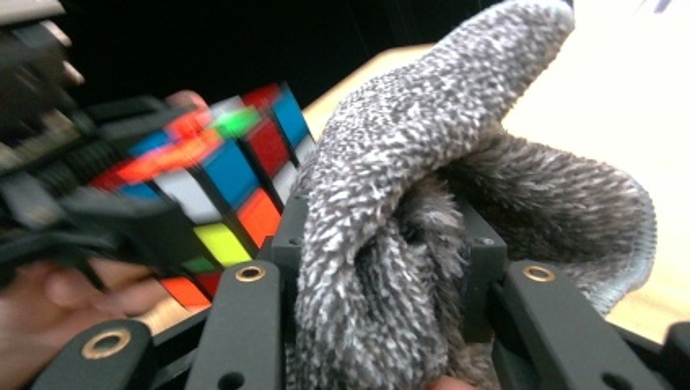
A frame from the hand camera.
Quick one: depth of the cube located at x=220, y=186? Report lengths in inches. The depth is 4.2 inches.
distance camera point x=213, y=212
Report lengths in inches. About 4.2 inches.
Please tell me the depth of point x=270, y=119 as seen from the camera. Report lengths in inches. Roughly 4.8 inches.
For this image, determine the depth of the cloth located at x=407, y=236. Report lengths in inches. The camera is 3.1 inches from the cloth located at x=407, y=236.
